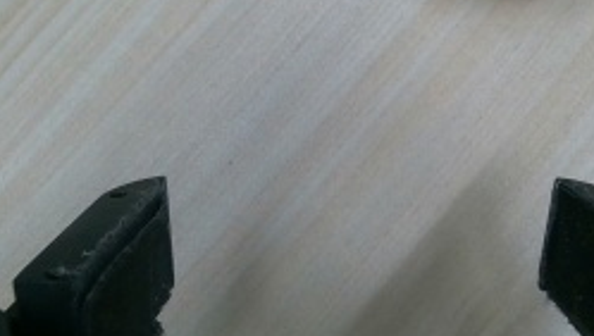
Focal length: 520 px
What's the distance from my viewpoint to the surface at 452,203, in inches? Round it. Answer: 5 in or so.
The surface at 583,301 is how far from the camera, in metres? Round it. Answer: 0.08 m.
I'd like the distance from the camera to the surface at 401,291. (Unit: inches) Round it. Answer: Close to 5 in.
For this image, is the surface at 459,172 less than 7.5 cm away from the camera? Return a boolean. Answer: False
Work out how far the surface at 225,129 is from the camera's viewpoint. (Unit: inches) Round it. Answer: It's 5 in away.
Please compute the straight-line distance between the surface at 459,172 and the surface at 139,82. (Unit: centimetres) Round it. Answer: Estimated: 9 cm.
